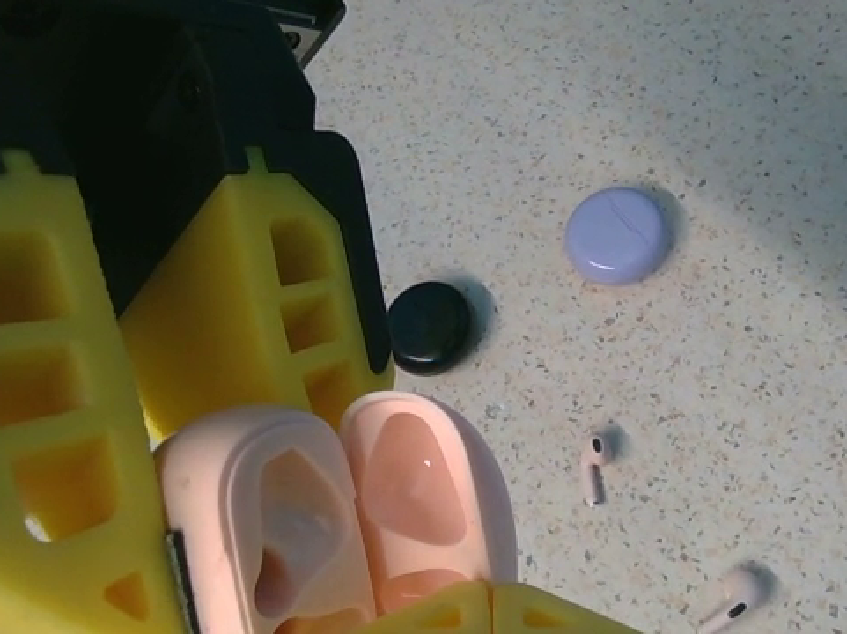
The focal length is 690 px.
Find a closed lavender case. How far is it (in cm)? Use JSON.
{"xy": [622, 235], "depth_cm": 32.3}
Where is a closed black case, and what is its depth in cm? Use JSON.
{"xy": [430, 324], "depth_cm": 34.1}
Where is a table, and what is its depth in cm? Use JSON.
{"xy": [833, 110], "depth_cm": 33.1}
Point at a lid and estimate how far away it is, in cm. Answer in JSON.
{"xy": [432, 493], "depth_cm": 9.2}
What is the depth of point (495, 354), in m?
0.346
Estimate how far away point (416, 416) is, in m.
0.091
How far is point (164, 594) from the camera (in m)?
0.082
